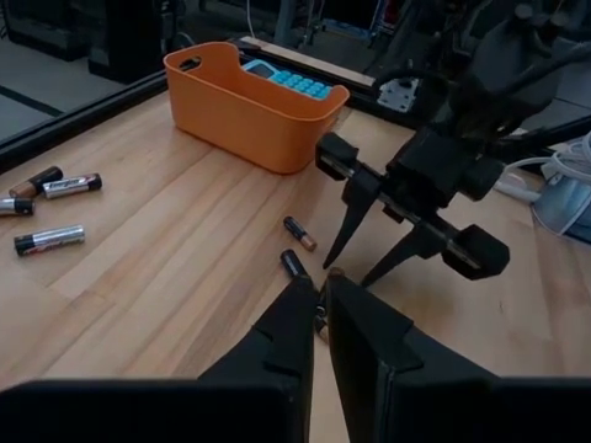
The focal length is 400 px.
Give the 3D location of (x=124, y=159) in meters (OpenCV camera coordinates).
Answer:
(-0.184, -0.067, 0.421)

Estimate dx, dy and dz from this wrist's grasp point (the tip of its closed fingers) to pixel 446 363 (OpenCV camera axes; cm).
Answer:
(1.8, 0.2, -4.9)

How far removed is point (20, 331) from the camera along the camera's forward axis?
25.4 centimetres

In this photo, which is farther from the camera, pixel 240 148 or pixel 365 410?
pixel 240 148

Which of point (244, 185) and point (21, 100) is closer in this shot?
point (244, 185)

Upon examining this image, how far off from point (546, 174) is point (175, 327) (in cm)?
53.2

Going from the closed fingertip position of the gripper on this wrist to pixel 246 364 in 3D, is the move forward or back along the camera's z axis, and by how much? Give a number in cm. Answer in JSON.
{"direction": "back", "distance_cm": 4.9}

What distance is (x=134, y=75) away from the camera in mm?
2311

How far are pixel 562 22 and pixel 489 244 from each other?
16.4 centimetres

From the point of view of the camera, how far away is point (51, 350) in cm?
25.0

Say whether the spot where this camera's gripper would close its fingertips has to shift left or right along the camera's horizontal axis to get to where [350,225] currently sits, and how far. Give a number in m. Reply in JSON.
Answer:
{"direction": "right", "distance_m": 0.042}

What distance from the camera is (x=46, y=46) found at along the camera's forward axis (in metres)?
2.44

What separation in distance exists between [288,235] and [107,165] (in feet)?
0.67

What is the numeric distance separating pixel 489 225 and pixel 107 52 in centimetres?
248.7

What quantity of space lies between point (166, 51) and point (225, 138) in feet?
6.71

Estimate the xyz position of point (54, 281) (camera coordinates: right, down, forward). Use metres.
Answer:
(-0.181, 0.045, 0.289)

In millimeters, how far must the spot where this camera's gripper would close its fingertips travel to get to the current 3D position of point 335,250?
243

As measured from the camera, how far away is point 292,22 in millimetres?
2824

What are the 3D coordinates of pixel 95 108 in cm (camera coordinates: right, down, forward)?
(-23.6, -13.3, 45.8)

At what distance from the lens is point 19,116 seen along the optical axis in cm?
188.0

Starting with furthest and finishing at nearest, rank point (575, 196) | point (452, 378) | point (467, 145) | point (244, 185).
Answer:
point (575, 196) > point (244, 185) > point (467, 145) > point (452, 378)

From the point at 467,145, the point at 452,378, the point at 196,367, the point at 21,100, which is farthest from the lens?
the point at 21,100

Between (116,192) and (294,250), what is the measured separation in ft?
0.60

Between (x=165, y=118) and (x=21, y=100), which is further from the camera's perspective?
(x=21, y=100)

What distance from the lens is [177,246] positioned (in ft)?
1.13

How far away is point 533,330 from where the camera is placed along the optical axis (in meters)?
0.36

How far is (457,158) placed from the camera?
1.028 ft
